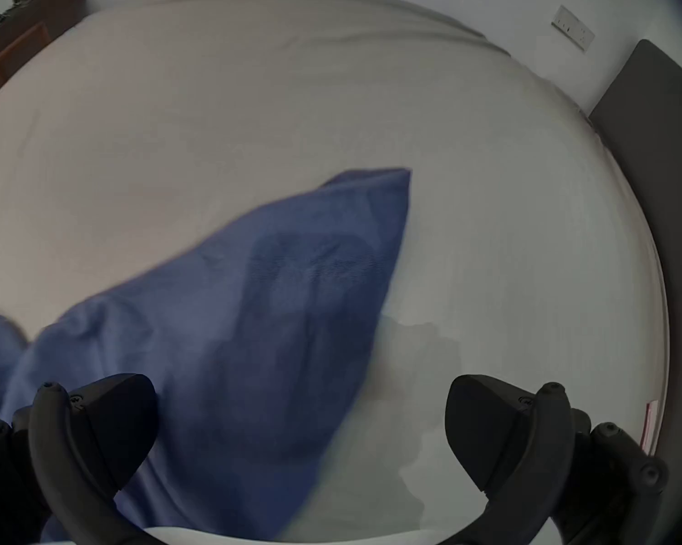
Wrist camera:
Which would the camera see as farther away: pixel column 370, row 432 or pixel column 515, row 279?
Pixel column 515, row 279 is further.
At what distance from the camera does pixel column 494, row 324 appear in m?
It's roughly 0.154m from the lens.
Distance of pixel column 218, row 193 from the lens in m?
Depth: 0.143m.
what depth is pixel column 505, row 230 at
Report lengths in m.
About 0.186m from the camera.
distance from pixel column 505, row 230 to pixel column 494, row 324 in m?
roughly 0.081m
